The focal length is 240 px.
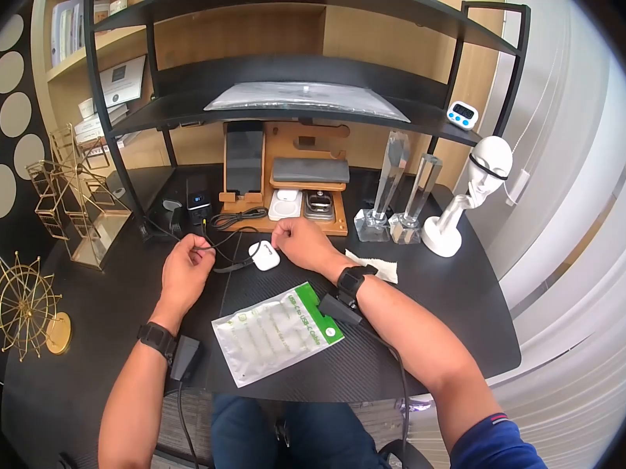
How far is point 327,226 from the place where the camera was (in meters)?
0.491

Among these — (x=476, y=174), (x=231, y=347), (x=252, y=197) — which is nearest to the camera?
(x=231, y=347)

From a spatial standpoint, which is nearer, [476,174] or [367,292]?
[367,292]

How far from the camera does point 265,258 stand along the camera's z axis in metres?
0.415

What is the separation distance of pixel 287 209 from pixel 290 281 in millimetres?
158

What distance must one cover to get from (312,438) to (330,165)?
60.0 cm

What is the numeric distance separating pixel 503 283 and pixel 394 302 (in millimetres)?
359

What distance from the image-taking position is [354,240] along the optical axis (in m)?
0.491

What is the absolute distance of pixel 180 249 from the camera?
346mm

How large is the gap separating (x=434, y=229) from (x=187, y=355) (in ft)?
1.729

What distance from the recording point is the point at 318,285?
0.402 meters

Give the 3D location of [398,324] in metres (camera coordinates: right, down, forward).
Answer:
(0.119, 0.121, 0.300)

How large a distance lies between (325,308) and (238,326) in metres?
0.135

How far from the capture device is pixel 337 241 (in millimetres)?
492

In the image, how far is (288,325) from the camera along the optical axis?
0.347 metres

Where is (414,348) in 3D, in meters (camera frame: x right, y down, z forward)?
(0.141, 0.153, 0.280)

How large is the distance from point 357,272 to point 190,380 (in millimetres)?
295

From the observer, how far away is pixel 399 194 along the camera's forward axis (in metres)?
0.568

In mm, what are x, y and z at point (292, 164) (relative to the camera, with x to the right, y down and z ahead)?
(-41, -146, 482)

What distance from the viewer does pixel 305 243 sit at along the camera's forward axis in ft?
1.233

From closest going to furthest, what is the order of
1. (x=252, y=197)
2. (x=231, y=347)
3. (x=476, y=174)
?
(x=231, y=347)
(x=476, y=174)
(x=252, y=197)
